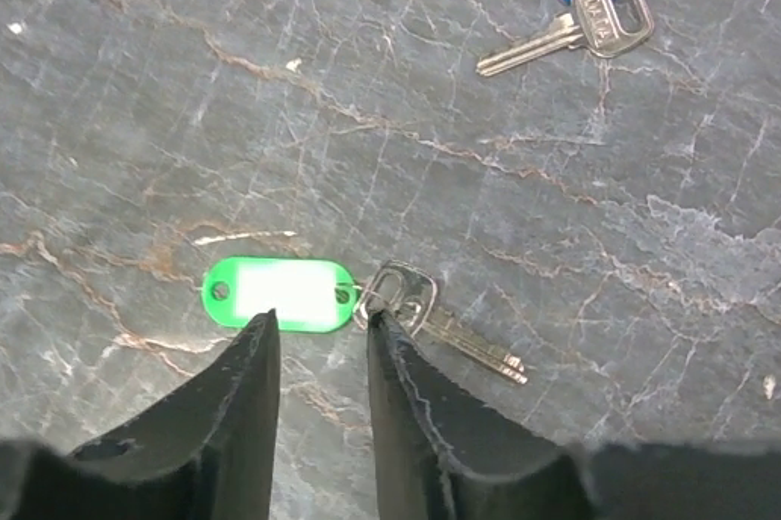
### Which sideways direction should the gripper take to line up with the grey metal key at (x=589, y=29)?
right

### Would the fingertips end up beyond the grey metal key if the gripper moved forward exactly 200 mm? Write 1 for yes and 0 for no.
1

